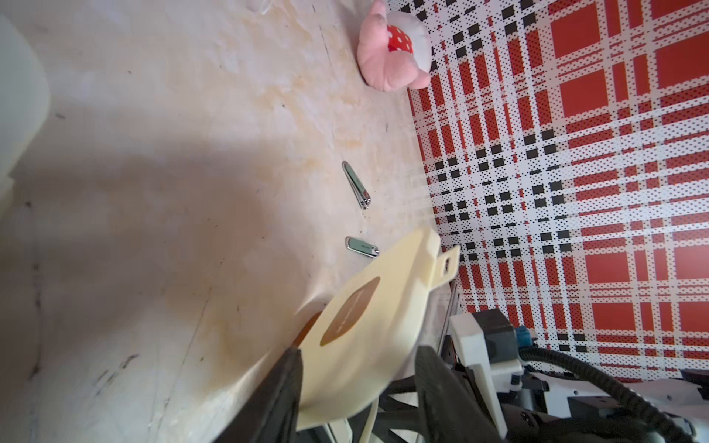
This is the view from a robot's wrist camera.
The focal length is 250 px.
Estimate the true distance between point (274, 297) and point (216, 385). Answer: 5.3 cm
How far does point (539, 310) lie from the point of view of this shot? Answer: 63.2 cm
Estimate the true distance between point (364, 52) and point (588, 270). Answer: 65.2 cm
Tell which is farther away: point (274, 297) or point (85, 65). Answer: Point (274, 297)
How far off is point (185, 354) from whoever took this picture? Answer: 12.0 cm
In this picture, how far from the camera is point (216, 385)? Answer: 13.0 cm
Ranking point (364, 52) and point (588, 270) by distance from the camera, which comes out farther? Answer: Point (588, 270)
